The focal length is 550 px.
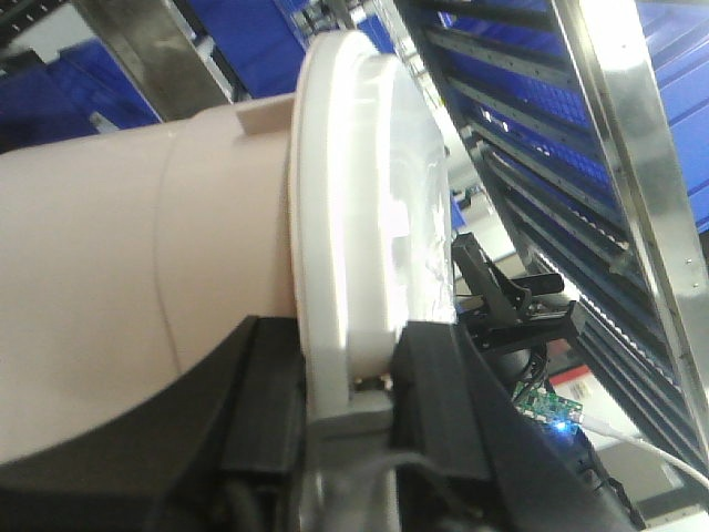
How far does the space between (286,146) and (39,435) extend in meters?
0.09

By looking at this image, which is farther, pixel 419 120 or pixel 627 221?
pixel 627 221

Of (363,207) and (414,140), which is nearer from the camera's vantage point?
(363,207)

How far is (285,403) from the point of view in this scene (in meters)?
0.08

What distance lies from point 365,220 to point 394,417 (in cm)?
3.5

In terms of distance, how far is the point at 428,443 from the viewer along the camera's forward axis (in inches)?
3.01

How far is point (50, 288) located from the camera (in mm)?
128

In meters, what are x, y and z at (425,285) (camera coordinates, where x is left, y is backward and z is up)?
(-0.022, -0.140, -0.011)

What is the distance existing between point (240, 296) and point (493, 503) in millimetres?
68

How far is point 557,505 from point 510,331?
0.37 m

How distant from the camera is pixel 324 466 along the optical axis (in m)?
0.10

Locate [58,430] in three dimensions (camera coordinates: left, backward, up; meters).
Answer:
(0.067, -0.129, -0.044)

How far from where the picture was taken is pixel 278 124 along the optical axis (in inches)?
5.07

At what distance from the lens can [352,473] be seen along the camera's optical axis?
105 millimetres

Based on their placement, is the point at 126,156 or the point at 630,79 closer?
the point at 126,156

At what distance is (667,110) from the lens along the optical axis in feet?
2.43

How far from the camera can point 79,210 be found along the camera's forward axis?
13.1cm

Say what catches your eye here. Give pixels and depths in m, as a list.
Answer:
- pinkish wall (111,276): 0.125 m
